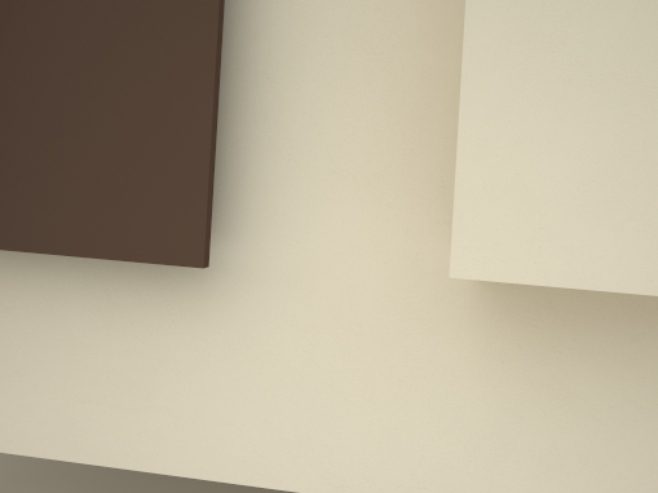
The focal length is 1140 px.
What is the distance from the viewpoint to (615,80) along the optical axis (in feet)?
8.45

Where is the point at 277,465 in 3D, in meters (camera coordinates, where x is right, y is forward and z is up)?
(-0.14, 3.18, -0.59)

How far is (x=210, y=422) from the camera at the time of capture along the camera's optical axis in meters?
3.22

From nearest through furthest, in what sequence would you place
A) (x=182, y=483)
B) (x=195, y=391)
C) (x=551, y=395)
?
1. (x=551, y=395)
2. (x=195, y=391)
3. (x=182, y=483)

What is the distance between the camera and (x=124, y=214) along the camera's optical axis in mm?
3101

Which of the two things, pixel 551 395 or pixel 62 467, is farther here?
pixel 62 467

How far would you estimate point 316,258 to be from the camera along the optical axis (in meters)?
3.10

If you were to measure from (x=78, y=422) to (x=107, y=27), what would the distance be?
43.8 inches

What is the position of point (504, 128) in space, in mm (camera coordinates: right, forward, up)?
(412, 2655, 275)

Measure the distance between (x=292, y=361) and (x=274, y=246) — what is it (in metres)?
0.31

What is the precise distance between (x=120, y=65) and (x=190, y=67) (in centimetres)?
20

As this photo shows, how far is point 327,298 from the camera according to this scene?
10.2 ft

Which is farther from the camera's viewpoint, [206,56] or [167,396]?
[167,396]

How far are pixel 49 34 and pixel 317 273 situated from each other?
38.5 inches

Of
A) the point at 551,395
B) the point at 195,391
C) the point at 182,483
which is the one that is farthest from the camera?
the point at 182,483

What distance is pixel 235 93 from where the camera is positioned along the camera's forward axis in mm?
3126

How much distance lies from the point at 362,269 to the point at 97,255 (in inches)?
28.1

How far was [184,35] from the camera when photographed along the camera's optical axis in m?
3.02

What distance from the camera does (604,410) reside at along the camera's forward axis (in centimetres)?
293

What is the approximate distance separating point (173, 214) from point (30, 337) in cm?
63

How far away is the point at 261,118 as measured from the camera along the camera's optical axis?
311 centimetres

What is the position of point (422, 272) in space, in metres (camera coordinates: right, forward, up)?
(0.25, 3.02, -0.07)
